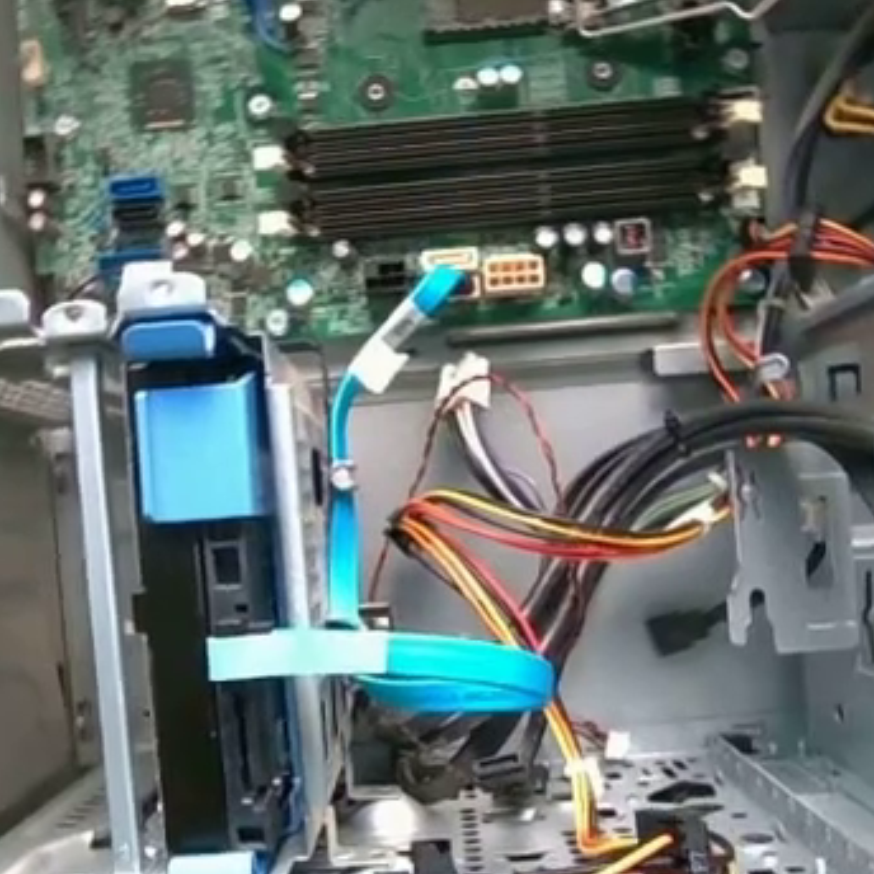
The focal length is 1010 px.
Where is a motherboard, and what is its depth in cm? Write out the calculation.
Location: (306, 105)
Edge pixels: (29, 124), (748, 124)
Size in pixels = 748 - 29 = 719 px
True size: about 23.7 cm
Depth = focal length * true size / size in pixels = 1010 * 23.7 / 719 = 33.3 cm
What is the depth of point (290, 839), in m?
0.218
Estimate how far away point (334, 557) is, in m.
0.273
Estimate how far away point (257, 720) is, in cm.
20.5
